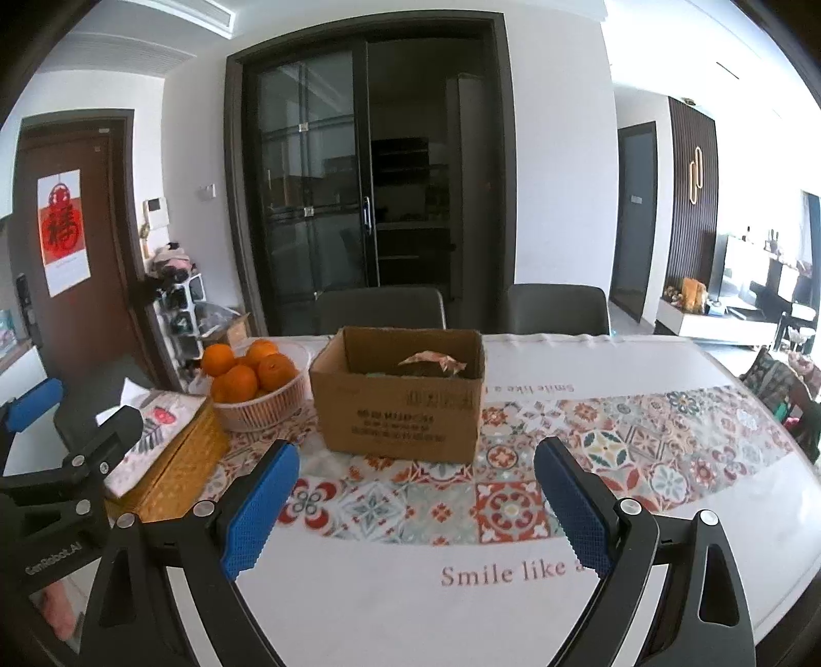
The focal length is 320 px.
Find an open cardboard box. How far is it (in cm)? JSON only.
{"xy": [399, 406], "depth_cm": 40.5}
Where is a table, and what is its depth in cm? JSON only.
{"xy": [359, 590], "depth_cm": 27.7}
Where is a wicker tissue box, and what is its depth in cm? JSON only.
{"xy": [169, 453], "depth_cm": 33.2}
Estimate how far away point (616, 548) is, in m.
0.057
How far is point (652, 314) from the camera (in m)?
2.424
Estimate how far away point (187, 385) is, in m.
1.809
